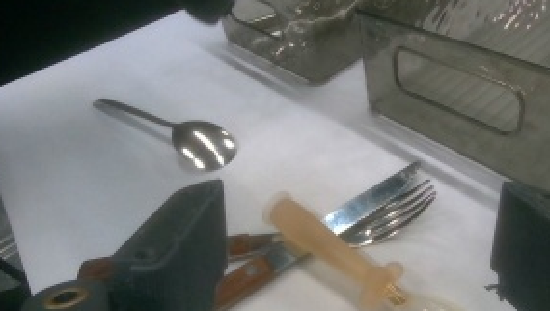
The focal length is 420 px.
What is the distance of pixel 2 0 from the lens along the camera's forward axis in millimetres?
1002

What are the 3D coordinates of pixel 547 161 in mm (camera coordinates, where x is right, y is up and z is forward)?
(138, -3, 198)

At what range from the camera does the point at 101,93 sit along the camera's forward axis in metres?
0.420

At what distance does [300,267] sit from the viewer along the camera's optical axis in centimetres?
22.1

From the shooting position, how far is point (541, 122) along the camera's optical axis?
0.188m

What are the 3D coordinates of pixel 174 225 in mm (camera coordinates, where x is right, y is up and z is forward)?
(-18, -13, 80)

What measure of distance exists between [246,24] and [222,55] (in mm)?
47

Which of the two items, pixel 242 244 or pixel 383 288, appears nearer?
pixel 383 288

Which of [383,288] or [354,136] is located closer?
[383,288]

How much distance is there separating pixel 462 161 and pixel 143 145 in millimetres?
235

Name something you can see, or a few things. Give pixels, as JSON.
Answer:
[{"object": "clear-bowled spoon", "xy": [377, 284]}]

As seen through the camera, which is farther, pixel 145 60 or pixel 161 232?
pixel 145 60

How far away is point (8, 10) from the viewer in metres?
1.016

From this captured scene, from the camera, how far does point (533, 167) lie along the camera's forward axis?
0.678ft

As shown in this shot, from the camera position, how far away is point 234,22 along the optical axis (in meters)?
0.405

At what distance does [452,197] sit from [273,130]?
141mm

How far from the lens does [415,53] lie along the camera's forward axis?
0.231 metres

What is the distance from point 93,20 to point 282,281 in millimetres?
1031
